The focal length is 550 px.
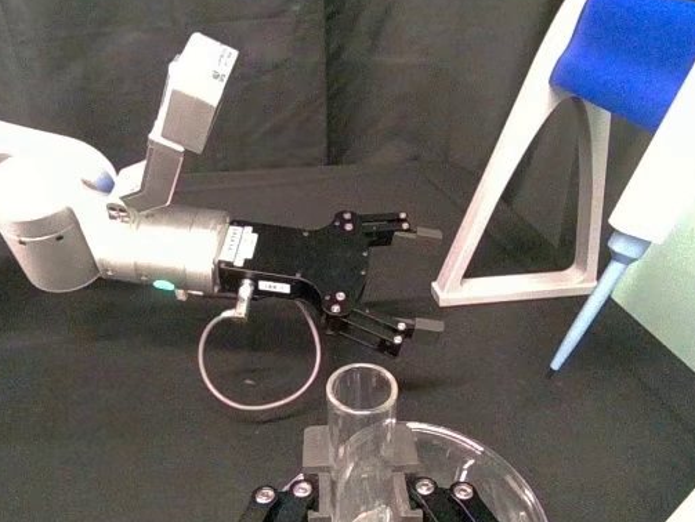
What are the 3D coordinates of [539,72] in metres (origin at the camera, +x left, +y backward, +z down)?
(-0.145, -0.420, -0.143)

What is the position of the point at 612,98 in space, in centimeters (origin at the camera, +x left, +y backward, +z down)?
(-17.0, -36.0, -10.5)

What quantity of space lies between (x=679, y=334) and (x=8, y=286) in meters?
0.890

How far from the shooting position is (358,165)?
0.806m

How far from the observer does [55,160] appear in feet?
1.130

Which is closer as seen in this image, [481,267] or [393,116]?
[481,267]

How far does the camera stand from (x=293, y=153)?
0.787 metres

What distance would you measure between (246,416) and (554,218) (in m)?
0.685

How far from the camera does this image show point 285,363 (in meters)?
0.435

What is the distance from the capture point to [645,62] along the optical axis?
33.8 cm

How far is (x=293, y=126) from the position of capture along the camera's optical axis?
2.502ft

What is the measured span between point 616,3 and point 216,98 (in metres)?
0.283

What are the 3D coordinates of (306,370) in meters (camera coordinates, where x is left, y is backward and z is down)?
(0.033, -0.430, 0.087)

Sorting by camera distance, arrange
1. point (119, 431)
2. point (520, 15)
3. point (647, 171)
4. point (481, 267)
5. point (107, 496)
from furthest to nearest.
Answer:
point (520, 15)
point (481, 267)
point (119, 431)
point (107, 496)
point (647, 171)

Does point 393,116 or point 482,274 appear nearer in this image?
point 482,274

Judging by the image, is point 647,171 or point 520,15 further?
point 520,15

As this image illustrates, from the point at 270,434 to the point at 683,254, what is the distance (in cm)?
70.5

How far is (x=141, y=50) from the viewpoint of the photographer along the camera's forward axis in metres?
0.664

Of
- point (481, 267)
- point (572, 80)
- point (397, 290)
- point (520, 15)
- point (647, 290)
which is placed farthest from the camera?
point (647, 290)

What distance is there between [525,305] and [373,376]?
16.29 inches

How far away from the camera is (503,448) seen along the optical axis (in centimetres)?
38.5

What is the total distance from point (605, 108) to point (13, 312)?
1.662 feet

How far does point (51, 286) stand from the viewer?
1.190 ft
